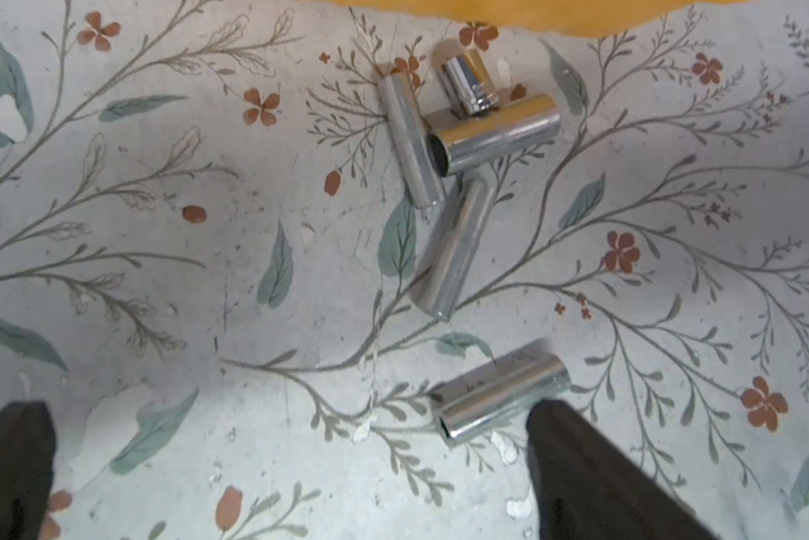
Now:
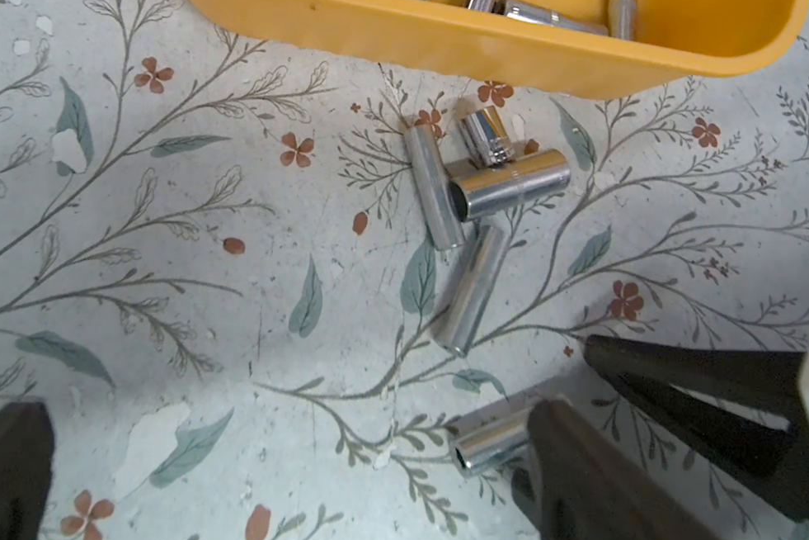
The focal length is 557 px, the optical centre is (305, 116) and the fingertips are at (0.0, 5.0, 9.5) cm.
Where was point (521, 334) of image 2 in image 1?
[509, 293]
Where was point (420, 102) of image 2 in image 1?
[395, 49]
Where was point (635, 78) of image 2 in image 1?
[631, 11]
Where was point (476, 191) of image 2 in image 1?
[457, 142]
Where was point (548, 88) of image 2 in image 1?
[536, 27]
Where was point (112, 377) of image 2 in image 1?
[65, 361]
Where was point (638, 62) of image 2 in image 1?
out of view
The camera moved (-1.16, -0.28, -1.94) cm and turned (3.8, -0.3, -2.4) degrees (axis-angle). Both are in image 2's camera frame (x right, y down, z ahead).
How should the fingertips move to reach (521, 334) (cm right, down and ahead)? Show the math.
Same point in image 1: (509, 293)
Lens distortion: small
Without the rotation = (509, 293) rotated by (-3.8, 0.3, 2.4) degrees = (509, 344)
Parallax in x = 509 - 521 = -12 px
Pixels from centre = 509 - 305 = 204 px
Depth = (focal length · move right - pixels from centre · move ahead) / parallax = (557 · (-1.16) - 204 · (-1.94)) / (-12) = (-646.12 - (-395.76)) / (-12) = -250.36 / (-12) = 20.9 cm
Right of the camera ≈ 8.1 cm
Down from the camera ≈ 7.7 cm
Offset = (right, down, depth) - fingertips = (8.1, 7.7, 20.9) - (0.0, 5.0, 9.5) = (8.1, 2.7, 11.4) cm
If I closed now, would that point be between the fingertips? no
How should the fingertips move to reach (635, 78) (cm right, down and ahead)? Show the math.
Same point in image 1: (631, 11)
Lens distortion: small, but non-square pixels can throw off triangulation
Depth ≈ 20.6 cm
Right of the camera = (x - centre x) · depth / focal length = (635 - 305) · 20.6 / 557 = 12.2 cm
Down from the camera = (y - centre y) · depth / focal length = (78 - 116) · 20.6 / 557 = -1.4 cm
Offset = (right, down, depth) - fingertips = (12.2, -1.4, 20.6) - (0.0, 5.0, 9.5) = (12.2, -6.4, 11.1) cm
If I closed now, would that point be between the fingertips? no
